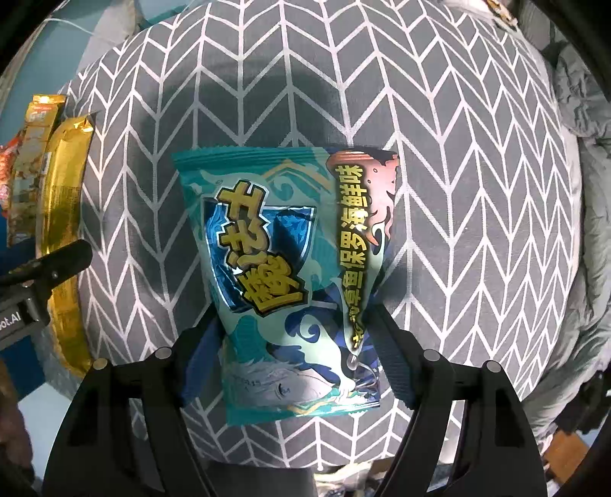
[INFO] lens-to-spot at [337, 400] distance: 8.9 centimeters.
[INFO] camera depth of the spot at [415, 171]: 9.3 centimeters.
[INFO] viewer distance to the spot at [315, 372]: 8.8 centimeters.
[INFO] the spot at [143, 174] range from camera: 9.8 centimeters.
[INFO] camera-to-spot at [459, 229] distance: 9.5 centimeters.
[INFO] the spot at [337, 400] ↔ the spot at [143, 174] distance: 14.4 centimeters.
